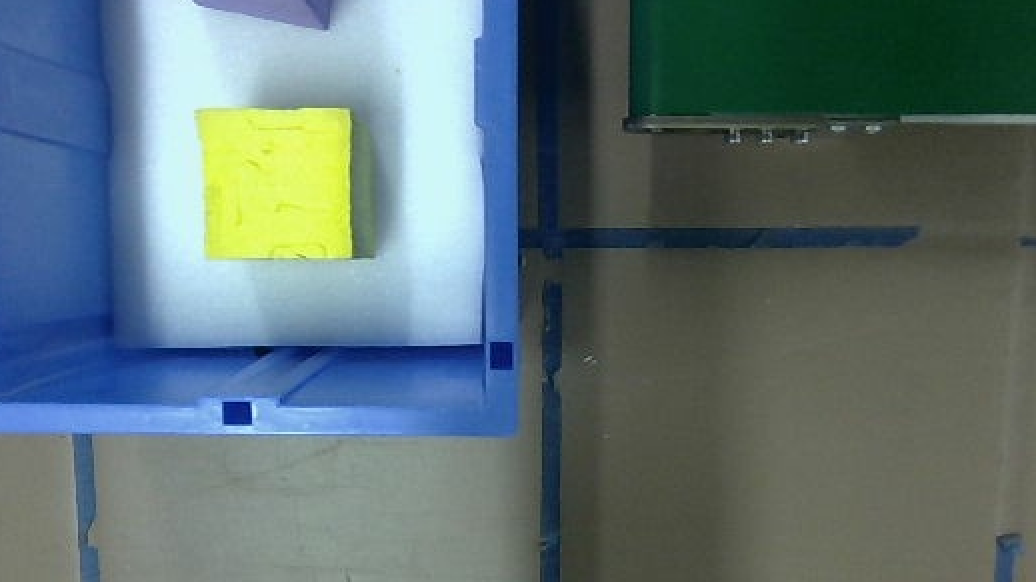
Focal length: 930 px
Should a planner that only sees the right half of the picture be able to grasp the yellow block at (279, 165)?
Answer: no
Once the photo is flipped top to bottom, which side of the frame holds the yellow block at (279, 165), left or right?
Answer: left
